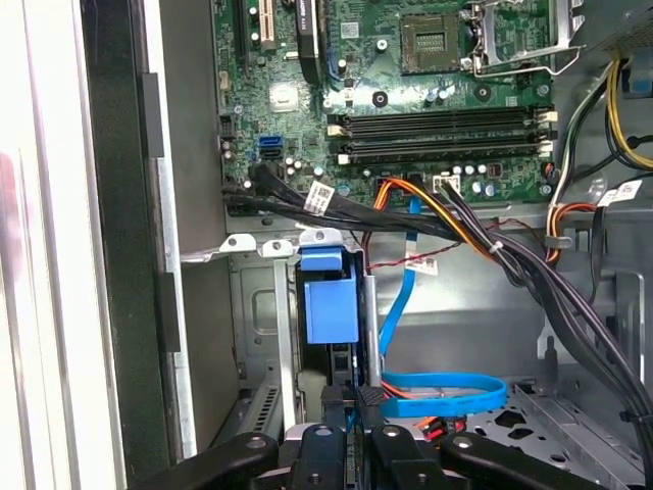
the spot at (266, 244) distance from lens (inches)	6.6
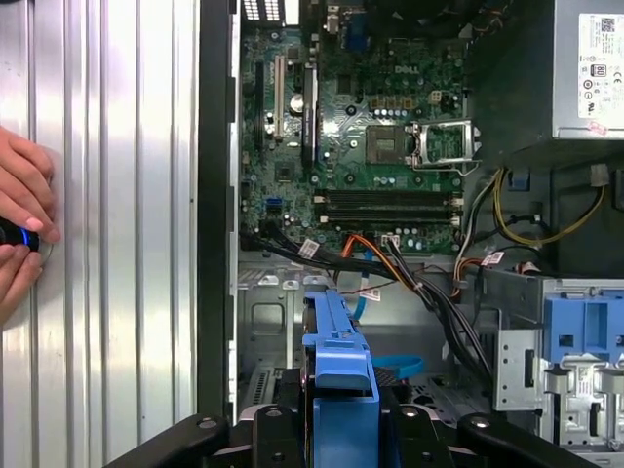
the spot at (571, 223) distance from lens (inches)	15.9
